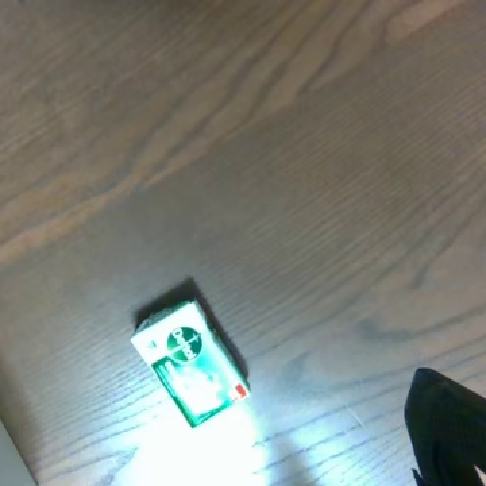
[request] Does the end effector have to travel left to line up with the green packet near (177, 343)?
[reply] Yes
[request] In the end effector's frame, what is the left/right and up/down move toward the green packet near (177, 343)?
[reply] Move 11mm left and 134mm down.
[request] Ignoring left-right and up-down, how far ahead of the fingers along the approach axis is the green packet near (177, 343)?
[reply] Roughly 194mm ahead of the tips.
